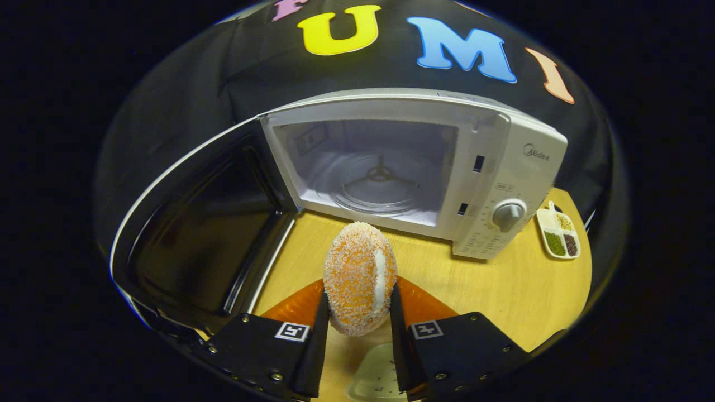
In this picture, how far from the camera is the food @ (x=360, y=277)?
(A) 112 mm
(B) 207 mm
A
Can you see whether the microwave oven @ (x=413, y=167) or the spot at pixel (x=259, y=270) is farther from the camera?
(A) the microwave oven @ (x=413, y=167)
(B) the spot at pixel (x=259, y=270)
A
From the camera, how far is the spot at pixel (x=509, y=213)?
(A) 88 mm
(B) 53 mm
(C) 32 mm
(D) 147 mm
D
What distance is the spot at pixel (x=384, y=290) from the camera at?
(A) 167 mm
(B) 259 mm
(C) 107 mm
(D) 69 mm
C
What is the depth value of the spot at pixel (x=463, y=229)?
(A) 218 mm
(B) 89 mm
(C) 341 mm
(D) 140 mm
A
